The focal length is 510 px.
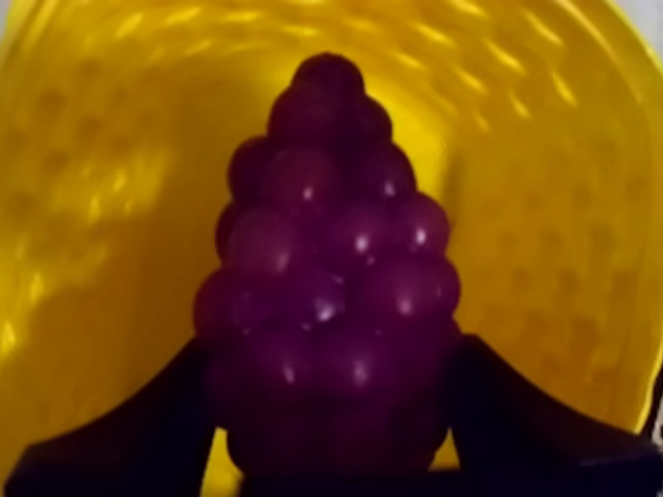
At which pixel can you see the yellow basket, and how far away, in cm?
(549,198), 17.8 cm

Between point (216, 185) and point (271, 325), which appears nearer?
point (271, 325)

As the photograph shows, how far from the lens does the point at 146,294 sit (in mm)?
206

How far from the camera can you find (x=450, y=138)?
0.223m

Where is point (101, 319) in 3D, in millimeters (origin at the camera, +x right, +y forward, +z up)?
(-92, 189, -28)

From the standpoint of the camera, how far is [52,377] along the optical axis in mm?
156

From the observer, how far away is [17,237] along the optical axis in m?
0.129

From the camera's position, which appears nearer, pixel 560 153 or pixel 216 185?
pixel 560 153

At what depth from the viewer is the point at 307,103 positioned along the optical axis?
0.122 meters

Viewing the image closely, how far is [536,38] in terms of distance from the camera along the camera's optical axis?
152 mm

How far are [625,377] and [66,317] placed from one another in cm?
18.5

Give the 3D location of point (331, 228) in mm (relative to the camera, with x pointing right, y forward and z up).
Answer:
(0, 113, 5)

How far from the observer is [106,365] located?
0.194 m

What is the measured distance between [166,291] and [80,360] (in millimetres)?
49

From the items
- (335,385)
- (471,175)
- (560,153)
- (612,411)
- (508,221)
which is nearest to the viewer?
(335,385)

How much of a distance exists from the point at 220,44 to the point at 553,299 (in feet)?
0.529

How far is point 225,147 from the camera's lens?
214mm
